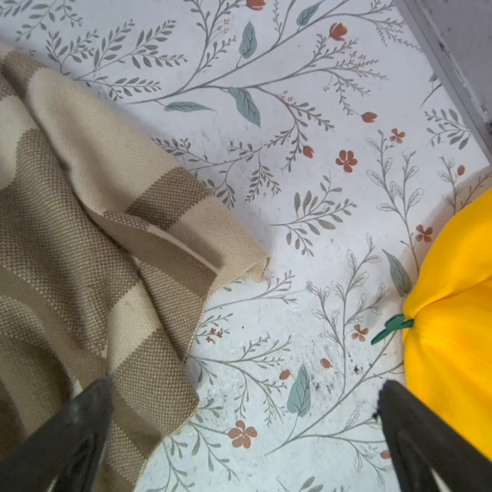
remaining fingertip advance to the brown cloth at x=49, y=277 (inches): 3.3
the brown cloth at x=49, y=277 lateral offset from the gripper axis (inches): 5.0 to the left
